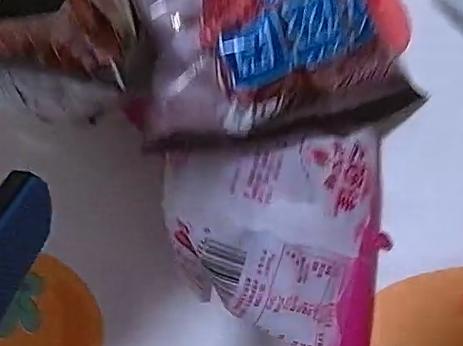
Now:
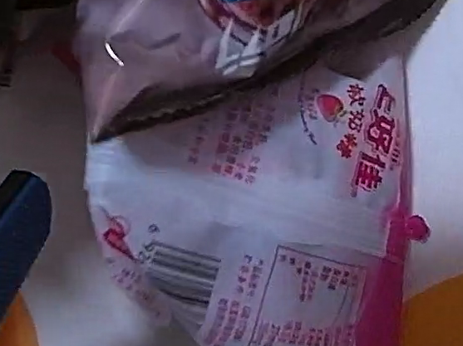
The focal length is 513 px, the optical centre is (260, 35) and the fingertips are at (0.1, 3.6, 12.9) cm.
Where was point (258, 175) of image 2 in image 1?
[272, 199]
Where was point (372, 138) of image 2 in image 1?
[349, 178]
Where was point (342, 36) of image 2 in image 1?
[325, 119]
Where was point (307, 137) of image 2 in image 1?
[304, 175]
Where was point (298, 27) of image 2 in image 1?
[281, 110]
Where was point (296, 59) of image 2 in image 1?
[289, 128]
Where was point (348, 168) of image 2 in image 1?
[332, 197]
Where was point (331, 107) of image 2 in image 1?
[321, 156]
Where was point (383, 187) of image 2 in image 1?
[356, 210]
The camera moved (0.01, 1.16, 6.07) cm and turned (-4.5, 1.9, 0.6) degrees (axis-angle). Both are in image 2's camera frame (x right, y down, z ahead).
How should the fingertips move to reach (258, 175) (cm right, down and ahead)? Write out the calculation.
Match in image 1: (272, 199)
Lens distortion: too large to triangulate
Depth by eye ≈ 10.5 cm
Right of the camera = (x − centre x) × depth / focal length = (258 − 260) × 10.5 / 513 = 0.0 cm
Down from the camera = (y − centre y) × depth / focal length = (175 − 35) × 10.5 / 513 = 2.9 cm
From the fingertips = (right, down, depth) − fingertips = (0.0, 2.9, 10.5) − (0.1, 3.6, 12.9) = (-0.1, -0.7, -2.4) cm
Would the fingertips close on that exact spot? maybe
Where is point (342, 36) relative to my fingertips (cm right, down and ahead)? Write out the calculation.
Match in image 1: (325, 119)
Lens distortion: too large to triangulate
Depth by eye ≈ 12.3 cm
Right of the camera = (x − centre x) × depth / focal length = (342 − 260) × 12.3 / 513 = 2.0 cm
Down from the camera = (y − centre y) × depth / focal length = (36 − 35) × 12.3 / 513 = 0.0 cm
From the fingertips = (right, down, depth) − fingertips = (2.0, 0.0, 12.3) − (0.1, 3.6, 12.9) = (1.9, -3.6, -0.6) cm
Would the fingertips close on that exact spot? no
